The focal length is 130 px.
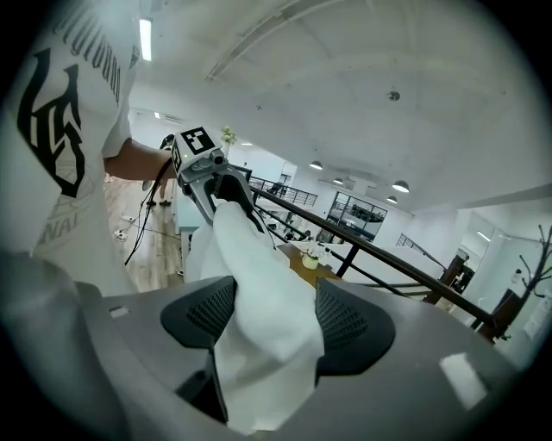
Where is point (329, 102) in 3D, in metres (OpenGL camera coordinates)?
(1.285, 2.877, -2.509)

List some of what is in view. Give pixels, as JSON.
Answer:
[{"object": "cloth", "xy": [258, 283]}]

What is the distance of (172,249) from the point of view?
1.54 metres

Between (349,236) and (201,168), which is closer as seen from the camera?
(201,168)

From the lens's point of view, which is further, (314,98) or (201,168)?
(314,98)

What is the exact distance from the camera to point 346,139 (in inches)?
148.85

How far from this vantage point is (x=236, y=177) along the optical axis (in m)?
0.27

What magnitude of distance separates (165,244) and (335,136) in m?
5.30

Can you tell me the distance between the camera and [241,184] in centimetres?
26.9

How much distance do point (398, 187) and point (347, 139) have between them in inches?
88.69

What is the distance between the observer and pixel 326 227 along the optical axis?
112.7cm

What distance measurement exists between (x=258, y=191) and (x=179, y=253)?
4.587 ft

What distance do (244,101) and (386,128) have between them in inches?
159.55

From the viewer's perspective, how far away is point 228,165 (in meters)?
0.26

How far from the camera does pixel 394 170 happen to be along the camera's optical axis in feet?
12.95

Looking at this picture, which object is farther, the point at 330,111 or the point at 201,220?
the point at 330,111

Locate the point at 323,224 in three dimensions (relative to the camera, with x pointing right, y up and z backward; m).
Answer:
(0.403, -0.065, -1.144)

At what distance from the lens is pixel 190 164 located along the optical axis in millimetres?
200
